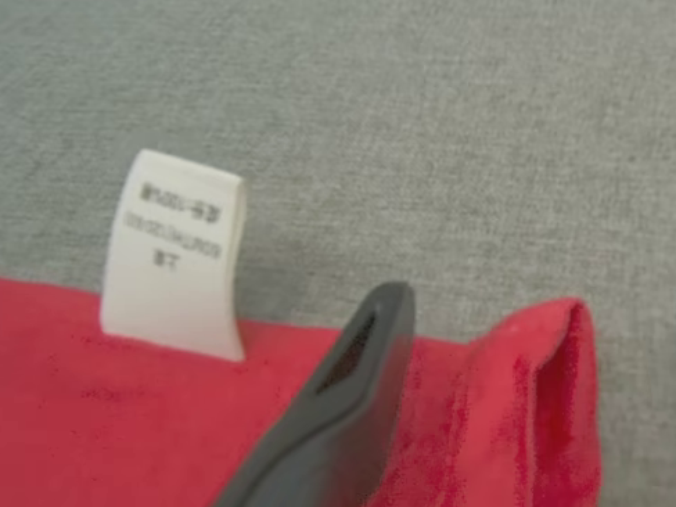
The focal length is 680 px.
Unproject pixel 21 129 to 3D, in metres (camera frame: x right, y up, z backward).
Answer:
(-0.073, 0.030, -0.190)

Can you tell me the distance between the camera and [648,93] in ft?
0.45

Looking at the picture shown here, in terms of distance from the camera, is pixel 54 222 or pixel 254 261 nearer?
pixel 254 261

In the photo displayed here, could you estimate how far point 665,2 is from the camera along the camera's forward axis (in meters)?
0.16

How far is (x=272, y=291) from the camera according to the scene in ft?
0.44

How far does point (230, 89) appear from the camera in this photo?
0.583ft

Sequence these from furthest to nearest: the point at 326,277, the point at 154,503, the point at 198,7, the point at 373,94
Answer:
the point at 198,7 → the point at 373,94 → the point at 326,277 → the point at 154,503

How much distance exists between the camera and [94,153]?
175 millimetres

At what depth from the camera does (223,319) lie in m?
0.11

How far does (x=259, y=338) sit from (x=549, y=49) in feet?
0.31

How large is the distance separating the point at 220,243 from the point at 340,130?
5.7cm

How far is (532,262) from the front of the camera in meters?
0.12

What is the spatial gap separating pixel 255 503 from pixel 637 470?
5.4cm

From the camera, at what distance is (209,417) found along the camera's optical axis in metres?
0.12

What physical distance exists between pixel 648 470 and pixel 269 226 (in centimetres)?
8.6

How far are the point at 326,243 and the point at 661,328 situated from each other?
6.5cm

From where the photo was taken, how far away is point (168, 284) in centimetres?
11.4

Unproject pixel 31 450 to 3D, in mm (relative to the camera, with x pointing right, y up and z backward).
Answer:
(-47, -31, -124)

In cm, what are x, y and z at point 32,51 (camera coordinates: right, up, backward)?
(-8.0, 5.5, -21.6)

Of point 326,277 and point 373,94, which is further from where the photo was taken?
point 373,94

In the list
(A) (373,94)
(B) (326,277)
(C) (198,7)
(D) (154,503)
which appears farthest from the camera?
(C) (198,7)

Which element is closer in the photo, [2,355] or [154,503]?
[154,503]

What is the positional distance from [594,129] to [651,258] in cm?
3.6
